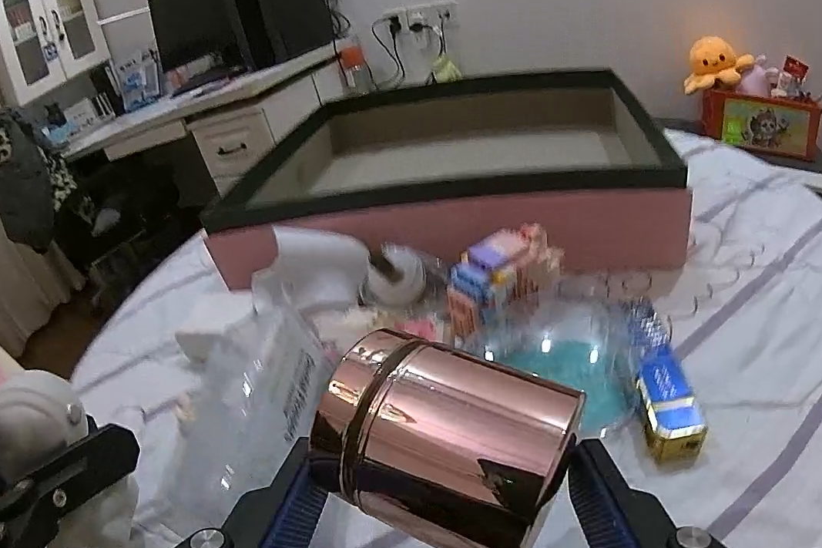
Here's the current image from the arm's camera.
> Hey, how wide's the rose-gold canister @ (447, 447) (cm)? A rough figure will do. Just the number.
5
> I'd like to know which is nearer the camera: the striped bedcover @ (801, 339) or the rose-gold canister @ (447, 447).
rose-gold canister
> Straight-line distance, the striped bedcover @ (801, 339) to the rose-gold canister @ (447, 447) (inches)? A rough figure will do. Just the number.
8
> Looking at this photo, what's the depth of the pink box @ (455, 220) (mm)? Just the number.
239
